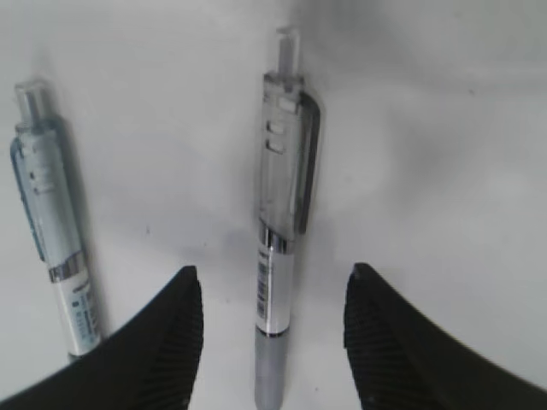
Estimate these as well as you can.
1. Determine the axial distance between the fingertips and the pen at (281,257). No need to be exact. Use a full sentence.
Counting only the direction the gripper points, the pen at (281,257) is ahead of the jaw tips by 1 cm.
